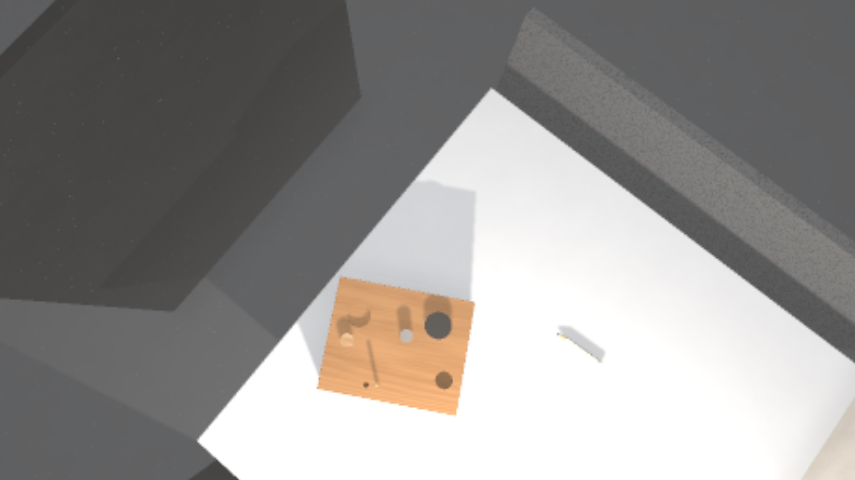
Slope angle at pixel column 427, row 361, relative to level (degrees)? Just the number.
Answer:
0
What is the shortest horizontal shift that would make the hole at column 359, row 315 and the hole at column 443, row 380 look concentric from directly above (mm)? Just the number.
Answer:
162
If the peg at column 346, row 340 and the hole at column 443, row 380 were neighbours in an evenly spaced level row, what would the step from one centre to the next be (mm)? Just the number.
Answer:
159
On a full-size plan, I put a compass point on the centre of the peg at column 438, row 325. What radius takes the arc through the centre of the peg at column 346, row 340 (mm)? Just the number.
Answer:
141
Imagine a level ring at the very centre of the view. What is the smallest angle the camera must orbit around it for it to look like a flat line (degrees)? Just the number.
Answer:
82
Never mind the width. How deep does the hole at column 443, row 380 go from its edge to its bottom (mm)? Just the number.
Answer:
12
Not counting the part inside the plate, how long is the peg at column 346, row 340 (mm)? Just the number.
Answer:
9
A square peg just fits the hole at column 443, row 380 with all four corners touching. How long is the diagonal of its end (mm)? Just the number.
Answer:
26
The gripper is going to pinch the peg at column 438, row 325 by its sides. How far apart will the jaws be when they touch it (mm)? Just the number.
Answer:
41
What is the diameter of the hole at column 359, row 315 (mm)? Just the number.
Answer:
36
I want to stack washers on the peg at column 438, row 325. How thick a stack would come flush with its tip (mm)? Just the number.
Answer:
10
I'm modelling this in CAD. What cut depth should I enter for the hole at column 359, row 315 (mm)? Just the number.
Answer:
6
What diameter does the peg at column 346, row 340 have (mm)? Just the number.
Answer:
21
